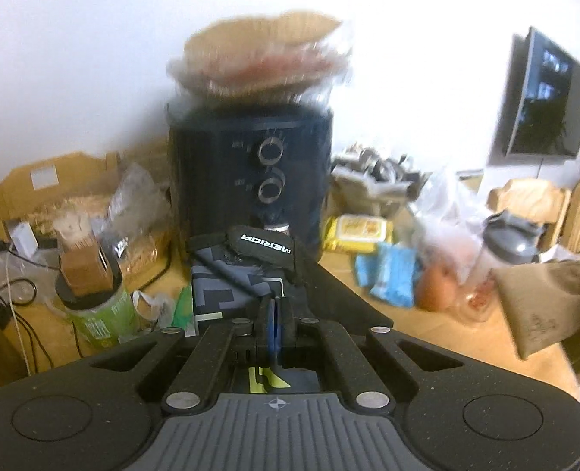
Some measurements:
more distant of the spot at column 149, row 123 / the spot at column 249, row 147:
The spot at column 149, row 123.
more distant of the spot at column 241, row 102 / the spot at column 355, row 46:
The spot at column 355, row 46.
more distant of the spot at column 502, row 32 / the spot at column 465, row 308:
The spot at column 502, row 32.
